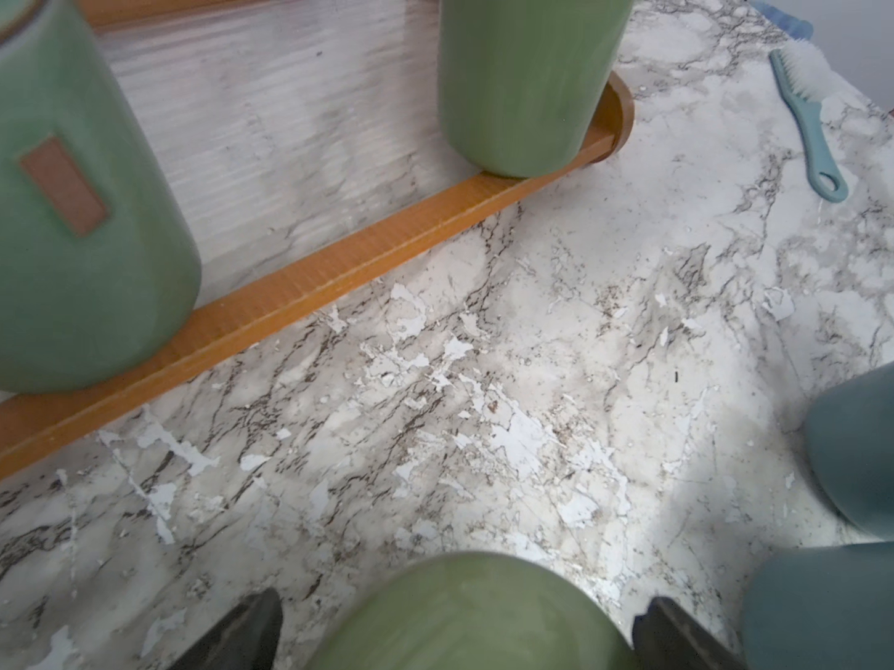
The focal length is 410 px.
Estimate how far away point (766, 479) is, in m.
0.20
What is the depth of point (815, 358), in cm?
24.3
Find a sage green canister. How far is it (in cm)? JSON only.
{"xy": [527, 55], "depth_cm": 14.7}
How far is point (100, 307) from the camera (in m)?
0.11
